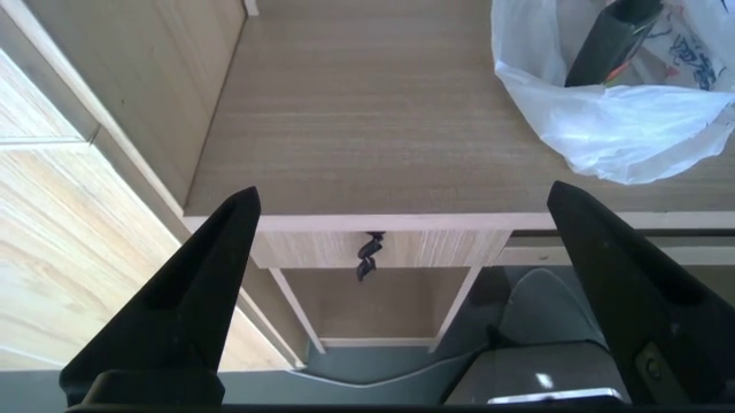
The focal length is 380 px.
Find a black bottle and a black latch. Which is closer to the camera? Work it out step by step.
Black bottle: at (616, 41), depth: about 32.0 cm
Black latch: at (368, 255), depth: about 35.6 cm
Compare the depths: 32.0 < 35.6
Closer: black bottle
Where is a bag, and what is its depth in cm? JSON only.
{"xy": [621, 131], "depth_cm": 29.6}
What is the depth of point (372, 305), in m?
0.834
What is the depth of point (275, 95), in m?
0.399
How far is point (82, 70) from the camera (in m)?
0.212
